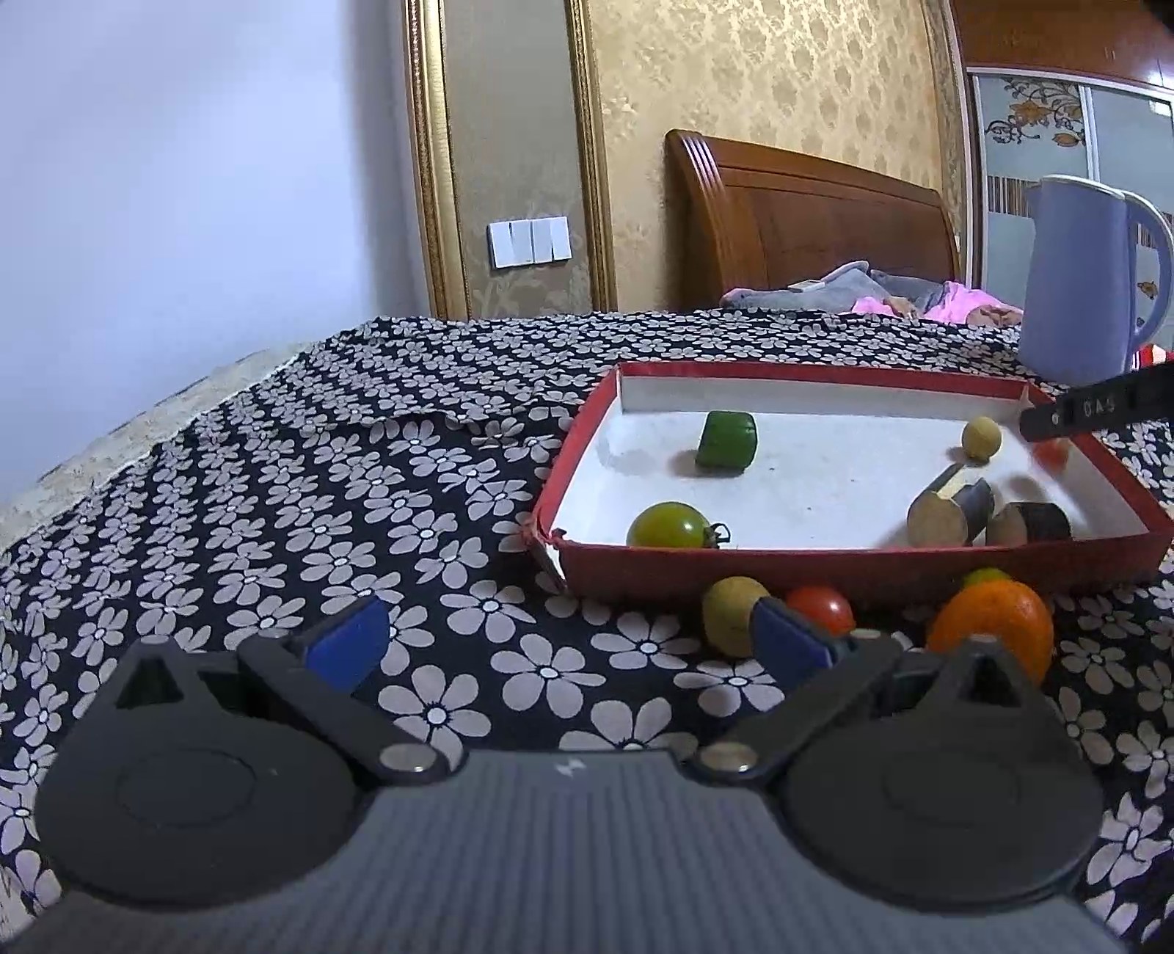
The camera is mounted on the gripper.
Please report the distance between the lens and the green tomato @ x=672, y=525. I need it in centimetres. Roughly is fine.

20

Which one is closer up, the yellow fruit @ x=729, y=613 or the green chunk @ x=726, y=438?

yellow fruit

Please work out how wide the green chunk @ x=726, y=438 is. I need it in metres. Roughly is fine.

0.03

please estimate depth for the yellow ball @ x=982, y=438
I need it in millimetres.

257

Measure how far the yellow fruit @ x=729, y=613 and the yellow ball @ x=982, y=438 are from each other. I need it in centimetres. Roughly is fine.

22

